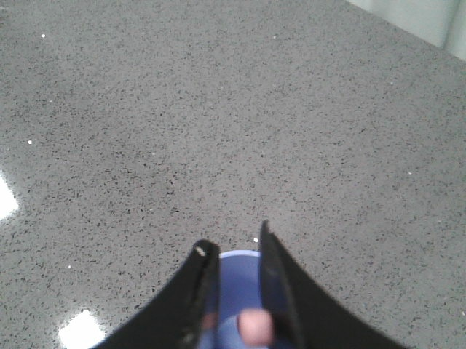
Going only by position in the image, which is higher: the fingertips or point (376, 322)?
The fingertips.
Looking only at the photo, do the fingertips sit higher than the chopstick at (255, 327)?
Yes.
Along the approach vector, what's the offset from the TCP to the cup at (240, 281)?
Roughly 97 millimeters.
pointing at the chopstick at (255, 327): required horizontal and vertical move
Right by 4 millimeters, down by 12 millimeters.
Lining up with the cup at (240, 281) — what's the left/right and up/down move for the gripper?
Right by 3 millimeters, down by 83 millimeters.
